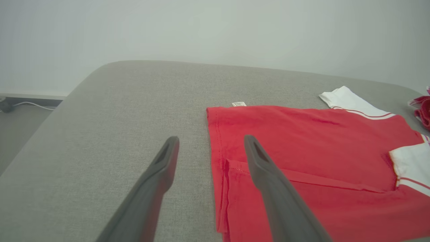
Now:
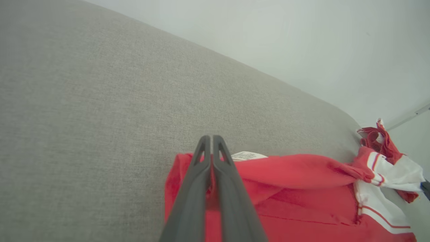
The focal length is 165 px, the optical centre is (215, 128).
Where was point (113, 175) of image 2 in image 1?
[184, 149]
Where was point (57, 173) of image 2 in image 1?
[160, 149]
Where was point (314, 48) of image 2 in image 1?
[346, 32]
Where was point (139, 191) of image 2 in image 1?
[197, 156]
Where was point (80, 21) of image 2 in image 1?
[155, 74]
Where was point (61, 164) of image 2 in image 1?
[161, 145]
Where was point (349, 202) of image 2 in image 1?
[377, 166]
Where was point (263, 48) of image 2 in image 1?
[291, 48]
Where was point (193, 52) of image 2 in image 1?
[224, 73]
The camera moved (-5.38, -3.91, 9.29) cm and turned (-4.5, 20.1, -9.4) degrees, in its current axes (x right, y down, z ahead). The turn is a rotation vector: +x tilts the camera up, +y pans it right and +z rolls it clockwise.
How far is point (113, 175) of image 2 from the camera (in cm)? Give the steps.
Same point in image 1: (184, 149)
Lens distortion: small
Without the rotation = (184, 149) rotated by (4.5, -20.1, 9.4) degrees = (115, 127)
Shift in y = 127 − 175 = -48 px
Pixels from centre = 127 − 128 = -1 px
Depth = (focal length × move down − pixels from centre × move ahead) / shift = (165 × (-3.91) − (-1) × 9.29) / (-48) = (-645.15 − (-9.29)) / (-48) = -635.86 / (-48) = 13.2 cm
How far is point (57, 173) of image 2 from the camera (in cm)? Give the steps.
Same point in image 1: (160, 149)
Lens distortion: too large to triangulate
Depth ≈ 11.0 cm
